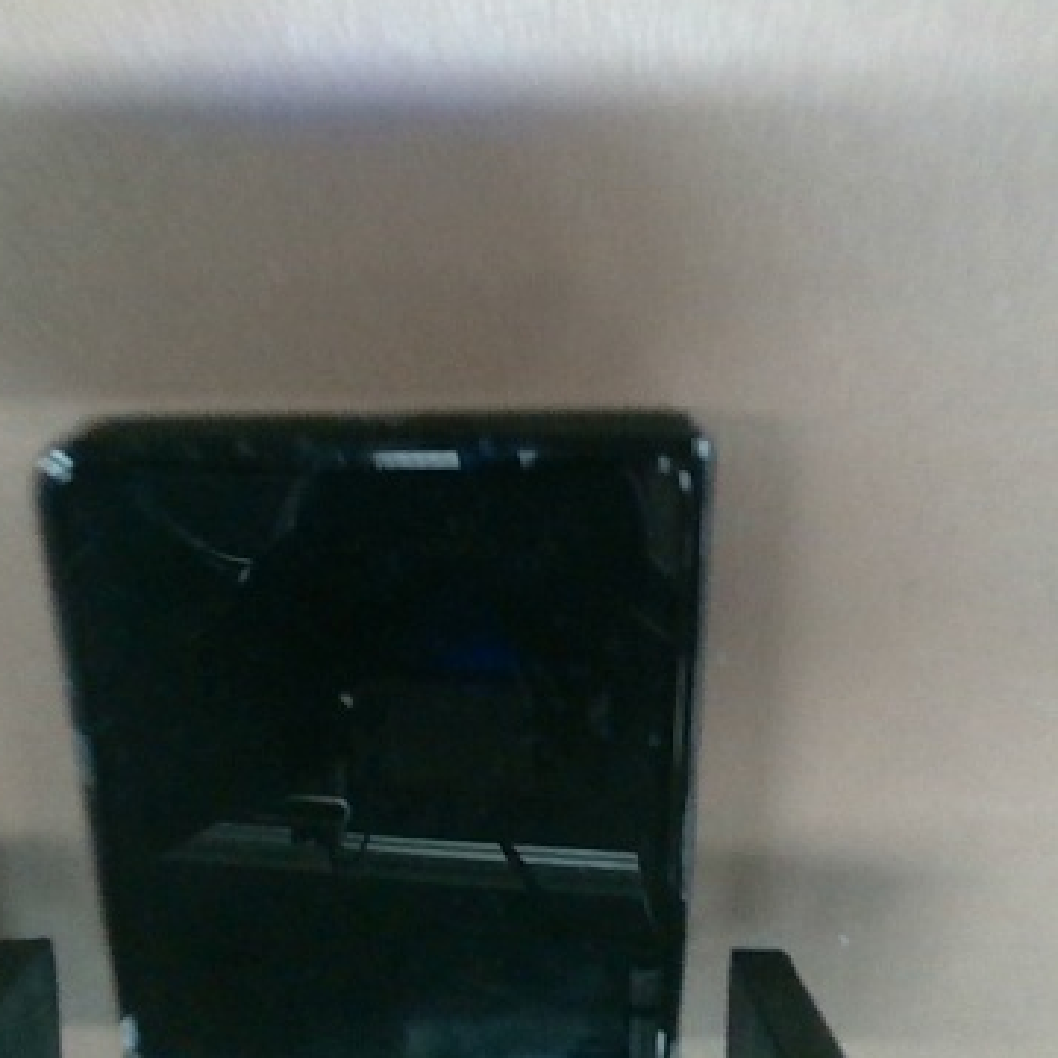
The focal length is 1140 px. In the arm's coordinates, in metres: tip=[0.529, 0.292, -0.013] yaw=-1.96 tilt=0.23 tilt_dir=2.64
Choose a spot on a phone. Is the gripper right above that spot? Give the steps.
Phone: pixel (386, 821)
Going straight down, the gripper lands at: (405, 973)
Error right in the image ≈ 0.001 m
Error up in the image ≈ 0.040 m
Image right, in the arm's axes = (cos(yaw), sin(yaw)) = (cos(-1.96), sin(-1.96)) = (-0.379, -0.925)
Image up, in the arm's axes = (-sin(yaw), cos(yaw)) = (0.925, -0.379)
Move = error right × image right + error up × image up = 0.001 × (-0.379, -0.925) + 0.040 × (0.925, -0.379) = (0.037, -0.016) m
Target = tip + move = (0.529, 0.292) + (0.037, -0.016) = (0.566, 0.276) m
Length of the move = √(0.037² + (-0.016)²) = 0.040 m
Lined up (within 0.02 m)? 0.040 ≥ 0.02, so no
